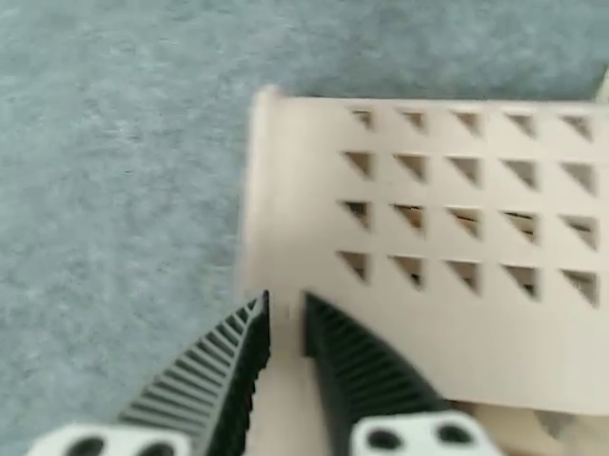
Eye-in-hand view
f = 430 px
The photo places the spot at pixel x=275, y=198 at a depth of 14.4 cm.
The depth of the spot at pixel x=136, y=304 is 16.7 cm.
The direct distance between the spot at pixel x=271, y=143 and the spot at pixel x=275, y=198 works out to 1.9 cm.
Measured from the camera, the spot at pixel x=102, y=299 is 16.7 cm away.
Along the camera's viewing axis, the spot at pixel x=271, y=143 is 14.8 cm out.
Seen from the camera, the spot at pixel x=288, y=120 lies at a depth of 14.9 cm.
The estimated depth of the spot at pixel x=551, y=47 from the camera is 14.0 cm.
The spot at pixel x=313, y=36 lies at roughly 15.2 cm from the camera.
